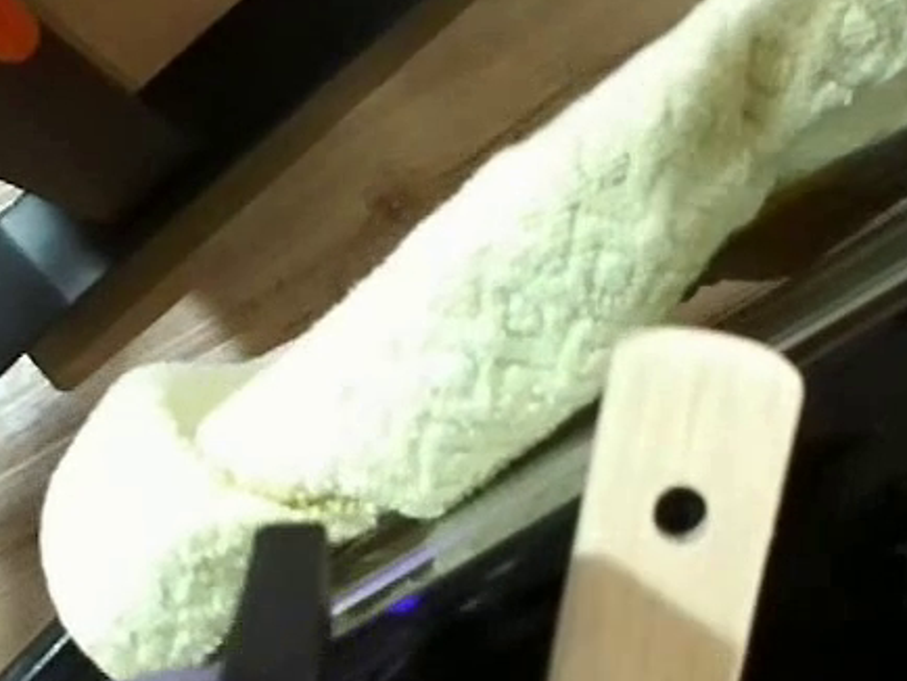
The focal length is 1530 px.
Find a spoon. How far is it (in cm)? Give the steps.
Pixel: (663, 646)
Opposite edges: (561, 603), (749, 644)
Size in pixels = √((749 − 561)² + (644 − 603)²) = 192 px
True size ≈ 2.1 cm
Distance from the camera = focal length × true size ÷ size in pixels = 1530 × 2.1 ÷ 192 = 16.7 cm
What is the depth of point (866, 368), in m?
0.217
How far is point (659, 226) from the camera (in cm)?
28.6
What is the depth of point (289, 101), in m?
1.070
